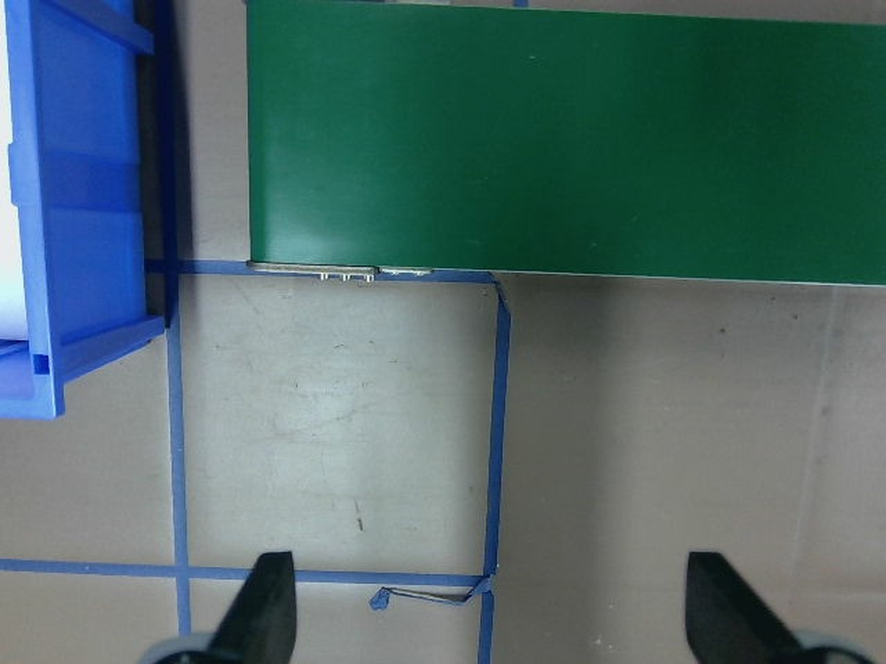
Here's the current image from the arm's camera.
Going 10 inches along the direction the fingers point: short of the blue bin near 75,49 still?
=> no
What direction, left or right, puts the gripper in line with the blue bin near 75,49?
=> left
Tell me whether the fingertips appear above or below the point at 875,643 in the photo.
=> above
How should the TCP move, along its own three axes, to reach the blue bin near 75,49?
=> left: 8.7 inches; up: 7.6 inches; forward: 8.5 inches
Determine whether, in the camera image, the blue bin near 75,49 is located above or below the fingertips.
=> above
